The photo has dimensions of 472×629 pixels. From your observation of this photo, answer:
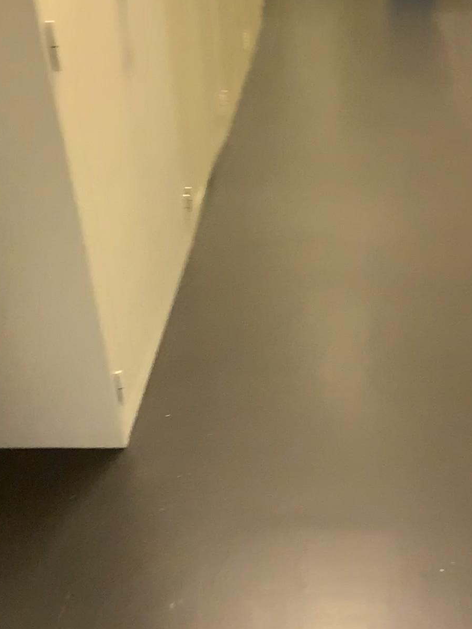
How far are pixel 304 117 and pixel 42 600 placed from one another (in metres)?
2.68

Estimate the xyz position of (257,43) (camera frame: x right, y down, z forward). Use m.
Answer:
(0.13, -1.62, 4.87)

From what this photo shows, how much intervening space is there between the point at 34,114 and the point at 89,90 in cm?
23

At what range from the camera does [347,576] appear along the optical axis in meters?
1.65

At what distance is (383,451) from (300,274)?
83 centimetres

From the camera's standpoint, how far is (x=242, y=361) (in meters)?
2.27

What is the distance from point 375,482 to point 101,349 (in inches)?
26.5

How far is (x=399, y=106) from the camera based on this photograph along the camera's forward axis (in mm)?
3837

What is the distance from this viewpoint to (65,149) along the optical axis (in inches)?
63.8

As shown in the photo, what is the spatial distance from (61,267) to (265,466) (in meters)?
0.64

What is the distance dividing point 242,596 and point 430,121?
2.59 m

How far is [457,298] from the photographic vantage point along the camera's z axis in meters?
2.42

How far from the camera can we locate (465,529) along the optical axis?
171cm

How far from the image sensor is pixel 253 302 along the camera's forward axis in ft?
8.22

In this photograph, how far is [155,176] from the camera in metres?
2.34

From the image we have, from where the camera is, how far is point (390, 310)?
2.40 metres

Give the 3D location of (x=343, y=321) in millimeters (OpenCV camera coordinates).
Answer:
(308, 20, 2373)

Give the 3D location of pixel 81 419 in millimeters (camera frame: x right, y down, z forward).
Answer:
(-359, 243, 1975)
